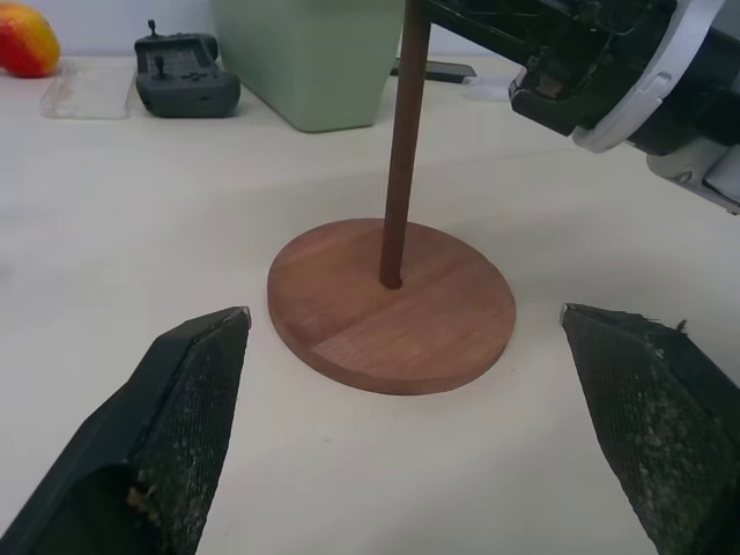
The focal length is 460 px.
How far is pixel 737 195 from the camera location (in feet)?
0.557

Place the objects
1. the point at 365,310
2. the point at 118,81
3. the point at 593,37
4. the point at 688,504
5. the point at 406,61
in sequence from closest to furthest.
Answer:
the point at 688,504 → the point at 593,37 → the point at 406,61 → the point at 365,310 → the point at 118,81

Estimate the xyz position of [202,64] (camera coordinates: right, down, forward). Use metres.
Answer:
(-0.176, -0.234, 0.480)

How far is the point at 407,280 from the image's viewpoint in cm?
26.7

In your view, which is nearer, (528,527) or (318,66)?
(528,527)

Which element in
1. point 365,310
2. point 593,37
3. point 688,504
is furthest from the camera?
point 365,310

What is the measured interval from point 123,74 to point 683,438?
2.028ft

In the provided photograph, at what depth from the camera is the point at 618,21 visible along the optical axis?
0.147 m

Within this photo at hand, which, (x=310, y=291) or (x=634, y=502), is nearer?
(x=634, y=502)

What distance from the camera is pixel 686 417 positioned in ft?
0.209

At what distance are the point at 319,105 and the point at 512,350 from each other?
0.309 meters

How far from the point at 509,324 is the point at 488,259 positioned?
0.244ft

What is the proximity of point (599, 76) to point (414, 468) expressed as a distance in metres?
0.163

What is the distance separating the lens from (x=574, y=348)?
0.327ft

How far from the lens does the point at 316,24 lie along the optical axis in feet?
1.262

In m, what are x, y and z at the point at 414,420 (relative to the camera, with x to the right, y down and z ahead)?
(0.021, 0.062, 0.206)

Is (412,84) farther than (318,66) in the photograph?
No

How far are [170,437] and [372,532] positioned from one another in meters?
0.124

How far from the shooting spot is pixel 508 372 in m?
0.234

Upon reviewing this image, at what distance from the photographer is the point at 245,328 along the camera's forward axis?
0.102 m

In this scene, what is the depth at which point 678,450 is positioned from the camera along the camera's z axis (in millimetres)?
65

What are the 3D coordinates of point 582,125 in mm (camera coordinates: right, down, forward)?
(82, -60, 173)

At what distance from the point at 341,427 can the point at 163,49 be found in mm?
513
